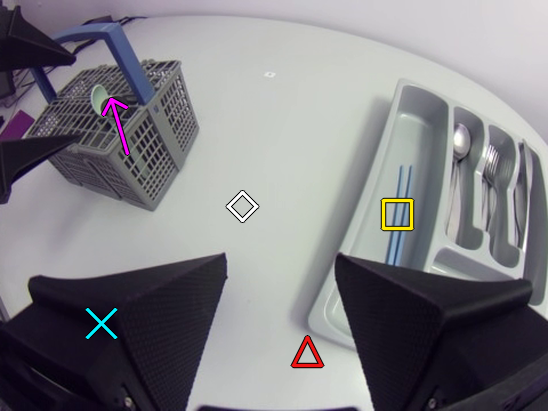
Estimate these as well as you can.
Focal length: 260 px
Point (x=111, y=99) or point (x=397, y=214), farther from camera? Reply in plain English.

Point (x=397, y=214) lies farther out.

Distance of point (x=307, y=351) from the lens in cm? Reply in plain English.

I'd say 21.9 cm.

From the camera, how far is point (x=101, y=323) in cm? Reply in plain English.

Roughly 4.4 cm.

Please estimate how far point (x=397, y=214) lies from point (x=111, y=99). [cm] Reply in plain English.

Somewhere around 33.7 cm.

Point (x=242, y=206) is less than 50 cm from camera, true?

yes

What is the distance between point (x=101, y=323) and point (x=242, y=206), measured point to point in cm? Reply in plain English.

Best guess: 25.5 cm.

